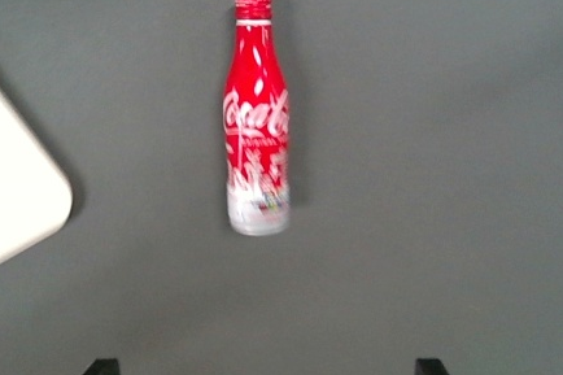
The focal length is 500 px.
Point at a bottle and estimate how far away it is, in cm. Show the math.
Pixel: (254, 108)
Endpoints: (223, 115), (288, 115)
Size in pixels = 288 − 223 = 65 px
Physical size ≈ 5.2 cm
Distance = focal length × physical size / size in pixels = 500 × 5.2 / 65 = 40.0 cm
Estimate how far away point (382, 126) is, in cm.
44.2
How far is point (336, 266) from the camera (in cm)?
48.7
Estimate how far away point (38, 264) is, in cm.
45.9
